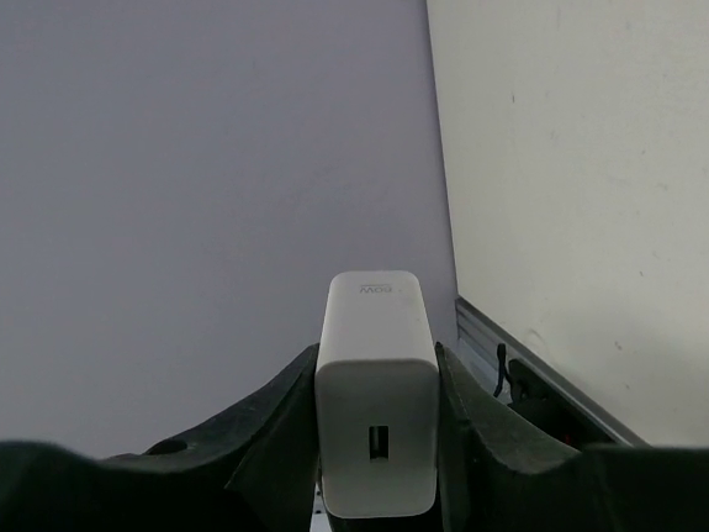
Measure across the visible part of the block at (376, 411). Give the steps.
Physical size ≈ 7.4 cm
Opposite edges: (376, 272), (376, 517)
Size in pixels = 517 − 272 = 245 px
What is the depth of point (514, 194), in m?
0.573
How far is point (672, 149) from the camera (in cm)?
34.4
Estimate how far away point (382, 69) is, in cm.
69.6
